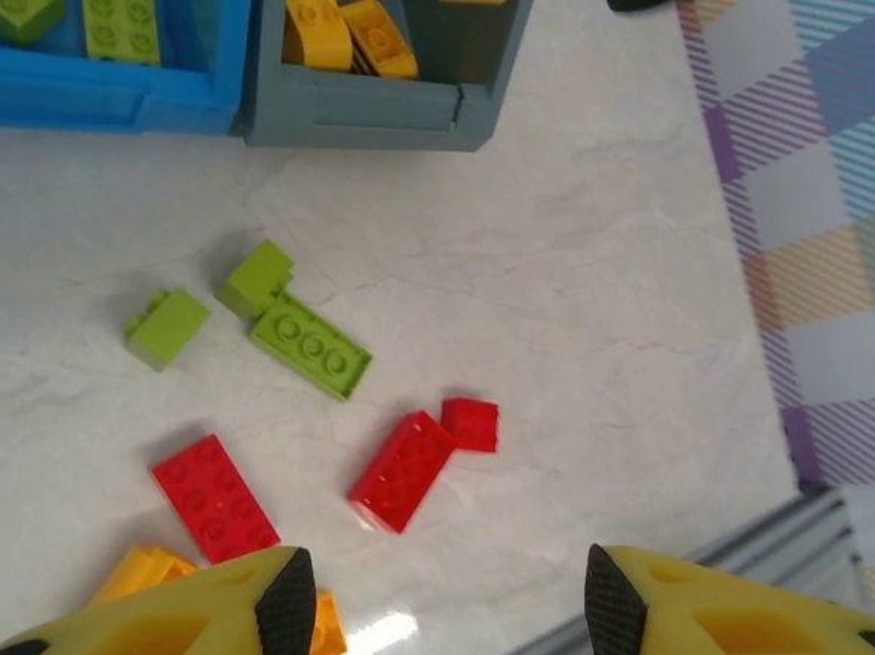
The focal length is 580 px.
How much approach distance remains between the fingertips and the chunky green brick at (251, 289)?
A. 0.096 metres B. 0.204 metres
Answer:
B
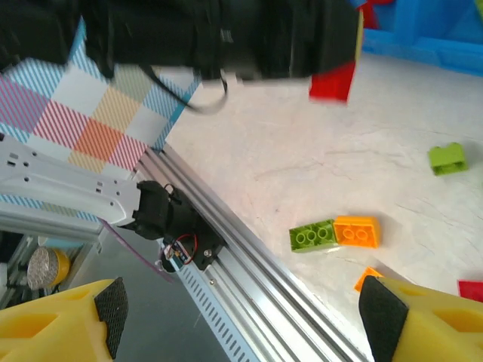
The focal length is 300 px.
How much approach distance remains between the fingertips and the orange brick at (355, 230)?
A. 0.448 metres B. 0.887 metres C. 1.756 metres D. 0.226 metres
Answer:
D
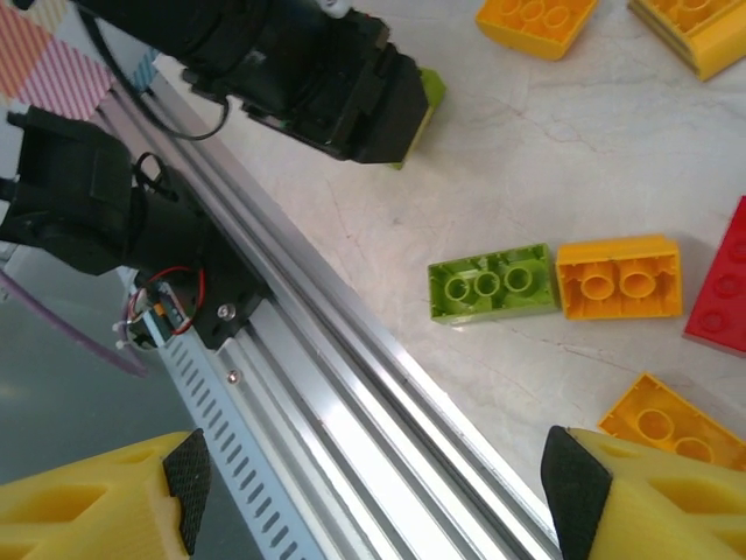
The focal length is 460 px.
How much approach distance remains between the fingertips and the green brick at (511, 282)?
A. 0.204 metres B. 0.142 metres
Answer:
B
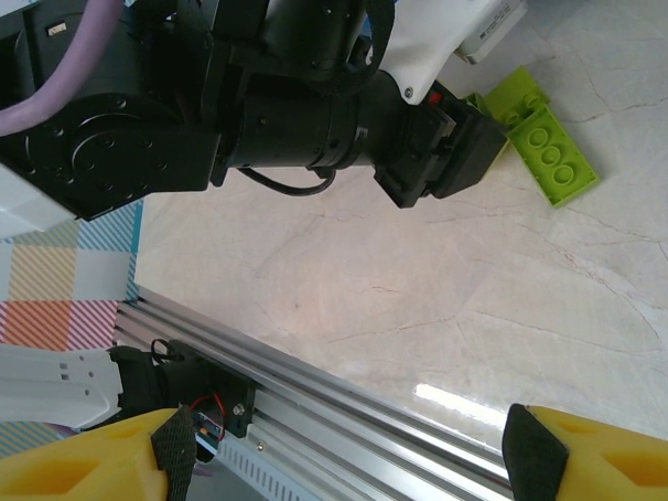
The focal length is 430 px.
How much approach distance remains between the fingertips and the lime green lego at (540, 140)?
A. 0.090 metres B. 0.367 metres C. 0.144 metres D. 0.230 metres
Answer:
D
